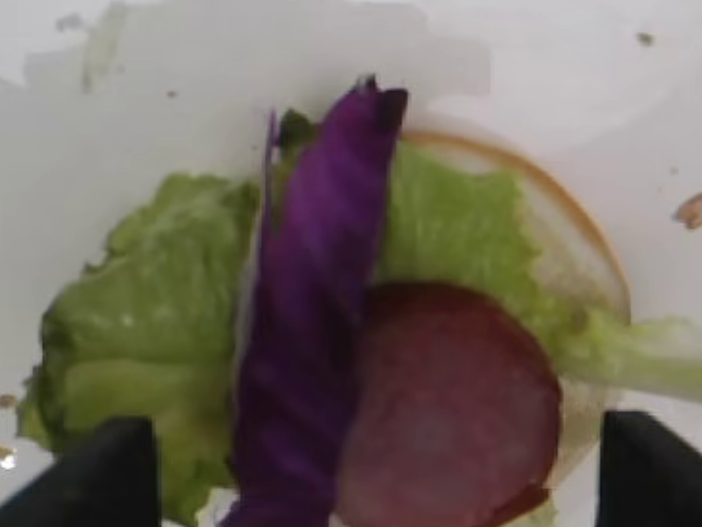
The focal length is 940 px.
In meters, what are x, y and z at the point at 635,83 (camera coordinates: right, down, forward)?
(0.056, -0.035, 0.185)

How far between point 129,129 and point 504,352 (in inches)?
3.19

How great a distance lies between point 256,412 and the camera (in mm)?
160

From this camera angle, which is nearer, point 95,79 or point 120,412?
point 120,412

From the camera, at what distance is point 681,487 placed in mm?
94

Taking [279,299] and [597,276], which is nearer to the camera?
[279,299]

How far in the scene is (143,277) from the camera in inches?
6.40

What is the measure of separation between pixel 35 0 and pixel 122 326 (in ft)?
0.195

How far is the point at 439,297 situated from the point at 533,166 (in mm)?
36

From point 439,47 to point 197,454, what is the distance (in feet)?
0.285

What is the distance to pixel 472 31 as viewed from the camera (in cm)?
17.8

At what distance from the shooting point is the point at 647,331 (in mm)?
173

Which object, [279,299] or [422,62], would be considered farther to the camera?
[422,62]

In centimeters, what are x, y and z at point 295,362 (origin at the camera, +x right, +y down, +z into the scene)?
(-0.9, 1.7, 15.9)

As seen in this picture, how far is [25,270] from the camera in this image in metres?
0.188

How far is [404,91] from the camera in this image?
0.558 feet

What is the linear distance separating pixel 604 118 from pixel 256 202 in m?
0.072

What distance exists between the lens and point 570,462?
0.202m

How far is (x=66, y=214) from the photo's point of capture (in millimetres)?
184

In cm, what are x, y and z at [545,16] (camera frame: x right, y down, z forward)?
(3.7, -4.7, 17.8)

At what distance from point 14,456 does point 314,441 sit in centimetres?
7.8
